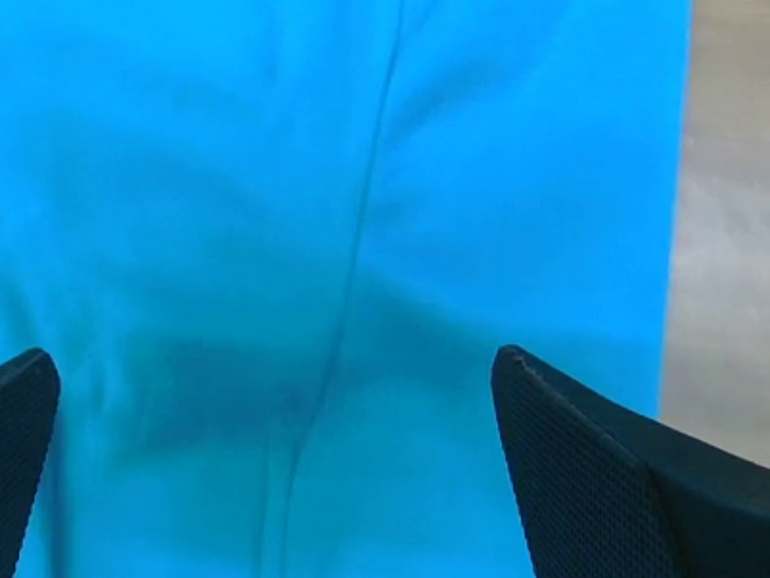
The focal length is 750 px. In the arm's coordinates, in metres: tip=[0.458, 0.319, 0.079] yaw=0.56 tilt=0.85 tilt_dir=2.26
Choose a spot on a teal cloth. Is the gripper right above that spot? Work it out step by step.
Teal cloth: at (259, 110)
Spot straight below the gripper: (304, 335)
Gap right in the picture ≈ -0.010 m
Gap up in the picture ≈ 0.058 m
Picture right, in the arm's axes = (cos(yaw), sin(yaw)) = (cos(0.56), sin(0.56)) = (0.847, 0.531)
Picture up, in the arm's axes = (-sin(yaw), cos(yaw)) = (-0.531, 0.847)
Move = gap right * picture right + gap up * picture up = -0.010 * (0.847, 0.531) + 0.058 * (-0.531, 0.847) = (-0.039, 0.044) m
Goal = tip + move = (0.458, 0.319) + (-0.039, 0.044) = (0.419, 0.363) m
Distance to move = sqrt((-0.039)^2 + 0.044^2) = 0.059 m
Lined up (within 0.02 m)? 0.059 >= 0.02, so no
